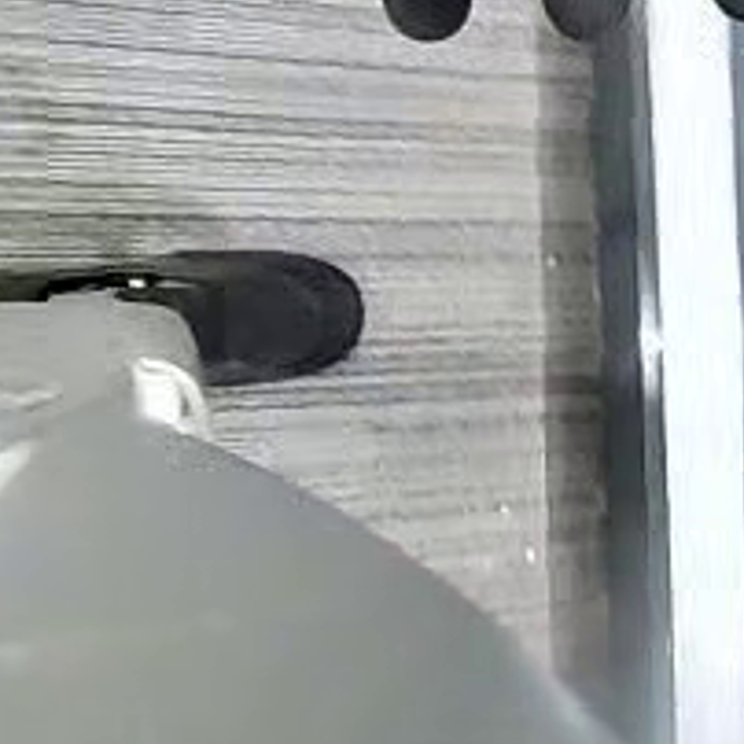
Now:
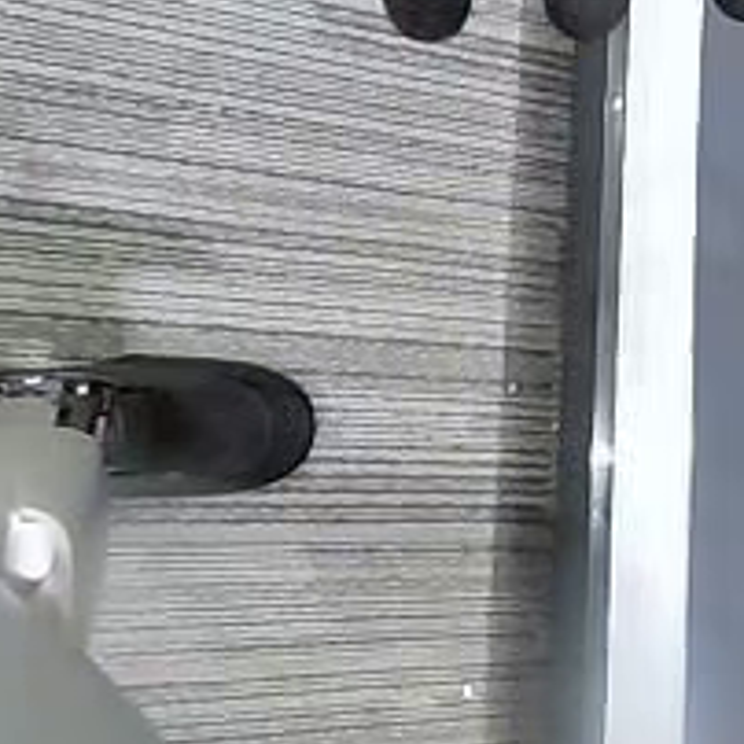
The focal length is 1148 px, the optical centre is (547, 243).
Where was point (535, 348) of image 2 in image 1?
[572, 220]
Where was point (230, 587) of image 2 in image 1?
[297, 467]
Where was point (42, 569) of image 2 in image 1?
[174, 411]
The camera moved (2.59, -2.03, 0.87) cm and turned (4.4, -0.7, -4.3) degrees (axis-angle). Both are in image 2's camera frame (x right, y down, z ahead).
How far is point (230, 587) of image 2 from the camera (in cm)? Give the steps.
In image 1: (297, 467)
Lens distortion: small
Without the rotation = (297, 467) rotated by (-4.4, 0.7, 4.3) degrees = (288, 540)
Shift in x = 288 - 230 = 58 px
Pixels from centre = 288 - 547 = -259 px
Depth = (focal length × move right - pixels from centre × move ahead) / shift = (1148 × 2.59 - (-259) × 0.87) / 58 = (2973.32 - (-225.33)) / 58 = 3198.65 / 58 = 55.1 cm
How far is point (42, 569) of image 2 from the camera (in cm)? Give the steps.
In image 1: (174, 411)
Lens distortion: small
Without the rotation = (174, 411) rotated by (-4.4, 0.7, 4.3) degrees = (170, 473)
Shift in x = 170 - 42 = 128 px
Pixels from centre = 170 - 547 = -377 px
Depth = (focal length × move right - pixels from centre × move ahead) / shift = (1148 × 2.59 - (-377) × 0.87) / 128 = (2973.32 - (-327.99)) / 128 = 3301.31 / 128 = 25.8 cm
